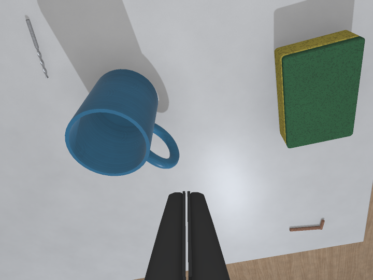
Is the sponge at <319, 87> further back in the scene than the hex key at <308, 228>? No
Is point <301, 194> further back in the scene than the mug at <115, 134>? Yes
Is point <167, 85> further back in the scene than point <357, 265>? No
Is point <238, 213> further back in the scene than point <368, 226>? No
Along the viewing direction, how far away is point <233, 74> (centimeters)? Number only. 26
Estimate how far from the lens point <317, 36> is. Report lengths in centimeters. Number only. 24
